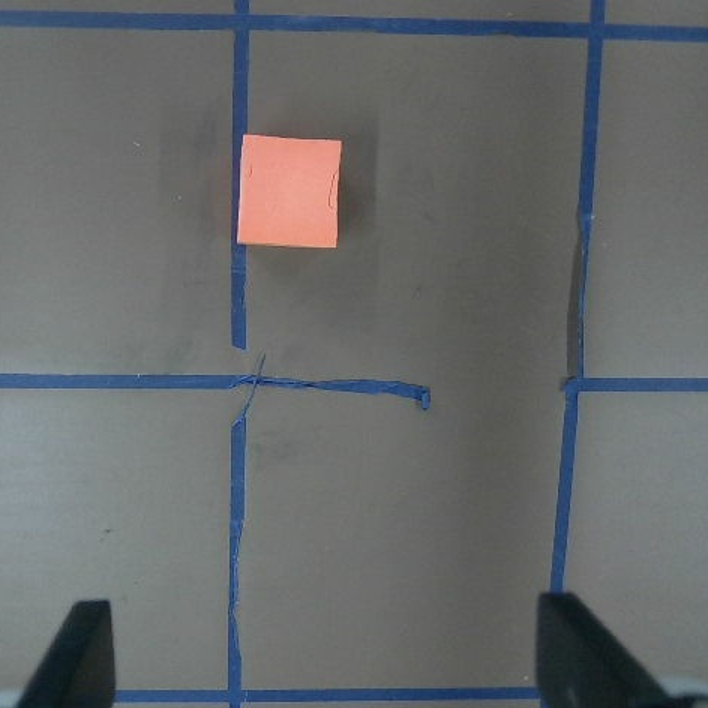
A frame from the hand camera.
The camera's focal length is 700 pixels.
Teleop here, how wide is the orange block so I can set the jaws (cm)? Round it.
6 centimeters
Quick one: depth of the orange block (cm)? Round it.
42 centimeters
